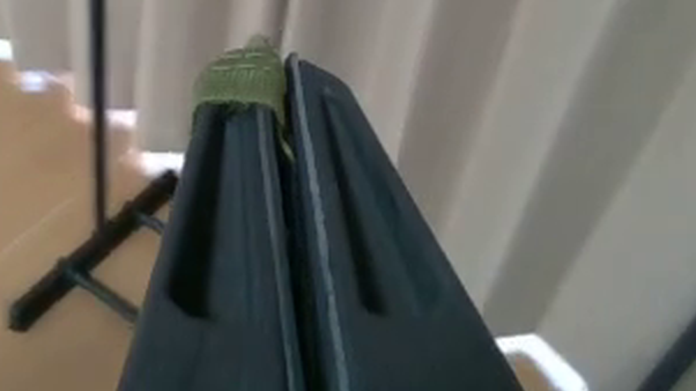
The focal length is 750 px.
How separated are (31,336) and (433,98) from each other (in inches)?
27.07

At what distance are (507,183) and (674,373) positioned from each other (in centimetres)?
33.0

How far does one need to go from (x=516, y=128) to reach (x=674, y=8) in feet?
0.767

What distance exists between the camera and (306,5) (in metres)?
1.008

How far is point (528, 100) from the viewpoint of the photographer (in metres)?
0.957

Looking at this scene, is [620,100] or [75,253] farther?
[75,253]

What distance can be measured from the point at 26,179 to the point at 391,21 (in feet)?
2.424

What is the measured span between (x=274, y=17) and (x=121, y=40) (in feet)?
1.350

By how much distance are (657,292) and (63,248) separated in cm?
87.8

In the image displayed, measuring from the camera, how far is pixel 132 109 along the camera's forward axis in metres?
1.421

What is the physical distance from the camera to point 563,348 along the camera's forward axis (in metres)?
1.213

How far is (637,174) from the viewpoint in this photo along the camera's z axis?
0.971 m

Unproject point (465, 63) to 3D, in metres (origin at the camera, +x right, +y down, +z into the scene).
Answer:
(0.145, -0.169, 0.981)

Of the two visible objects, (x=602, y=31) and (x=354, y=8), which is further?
(x=354, y=8)

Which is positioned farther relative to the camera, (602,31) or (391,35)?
(391,35)

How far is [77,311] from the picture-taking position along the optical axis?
1.153m

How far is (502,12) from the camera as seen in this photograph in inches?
36.45

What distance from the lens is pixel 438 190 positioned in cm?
114.0

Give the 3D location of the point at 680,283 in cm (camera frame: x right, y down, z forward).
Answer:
(39.8, 10.3, 101.8)

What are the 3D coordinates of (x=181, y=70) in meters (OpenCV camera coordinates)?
(-0.285, -0.213, 1.252)

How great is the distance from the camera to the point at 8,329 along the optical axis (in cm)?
110.7
